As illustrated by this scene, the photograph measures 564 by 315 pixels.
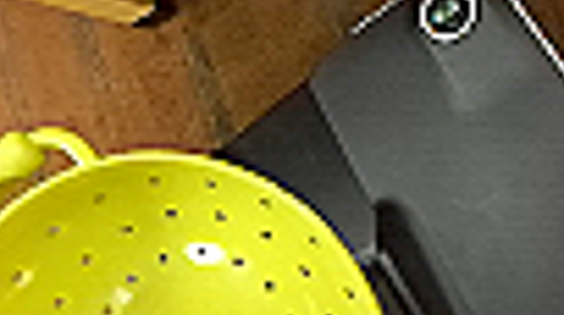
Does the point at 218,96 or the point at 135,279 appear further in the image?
the point at 218,96

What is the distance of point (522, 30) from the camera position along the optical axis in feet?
1.465

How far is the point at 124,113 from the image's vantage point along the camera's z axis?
1.133m

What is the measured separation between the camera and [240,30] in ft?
3.128

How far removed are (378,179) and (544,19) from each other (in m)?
0.372

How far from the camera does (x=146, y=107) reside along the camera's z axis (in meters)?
1.094

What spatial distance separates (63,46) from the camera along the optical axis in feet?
4.032

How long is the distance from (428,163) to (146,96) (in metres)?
0.753

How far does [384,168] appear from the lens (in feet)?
1.711

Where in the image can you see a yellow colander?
(141,306)

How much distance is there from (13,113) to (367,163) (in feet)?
3.784

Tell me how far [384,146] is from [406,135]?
2.7cm

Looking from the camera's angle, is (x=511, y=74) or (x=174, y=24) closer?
(x=511, y=74)

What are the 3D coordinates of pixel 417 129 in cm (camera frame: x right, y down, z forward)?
(13.8, -2.8, 50.2)

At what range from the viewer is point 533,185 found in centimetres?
43.7

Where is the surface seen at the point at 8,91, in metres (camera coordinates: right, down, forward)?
(-0.721, -0.176, 1.363)

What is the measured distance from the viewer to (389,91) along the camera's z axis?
20.58 inches

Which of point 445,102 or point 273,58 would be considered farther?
point 273,58
